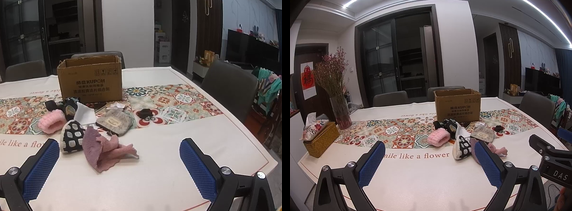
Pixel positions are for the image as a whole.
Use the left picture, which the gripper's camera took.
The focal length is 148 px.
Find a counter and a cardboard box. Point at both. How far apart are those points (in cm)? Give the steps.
Counter: pixel (141, 183), depth ≈ 26.3 cm
Cardboard box: pixel (90, 81), depth ≈ 51.8 cm
Difference across the image ≈ 27.5 cm
Depth difference = 51.8 - 26.3 = 25.5 cm
Distance = sqrt(difference across the image^2 + depth difference^2) = sqrt(27.5^2 + 25.5^2) = 37.5 cm
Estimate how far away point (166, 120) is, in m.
0.445
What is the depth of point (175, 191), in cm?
23.5
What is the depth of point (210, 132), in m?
0.375
